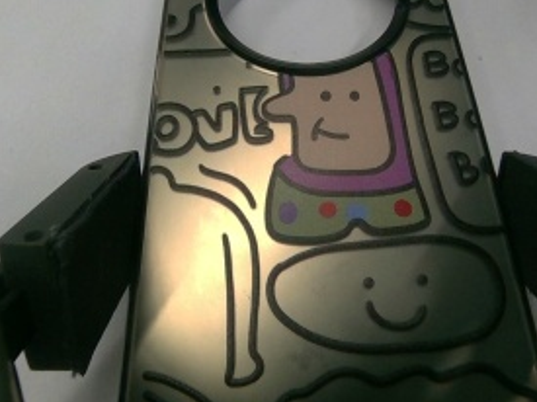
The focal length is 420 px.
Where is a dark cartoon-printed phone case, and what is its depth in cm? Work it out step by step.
Position in the image: (329, 291)
Endpoints: (147, 169), (489, 169)
Apparent span = 489 − 147 = 342 px
True span ≈ 6.8 cm
Depth = focal length × true span / apparent span = 420 × 6.8 / 342 = 8.4 cm
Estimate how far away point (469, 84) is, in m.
0.092
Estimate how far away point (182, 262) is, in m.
0.077
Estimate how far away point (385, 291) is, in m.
0.083
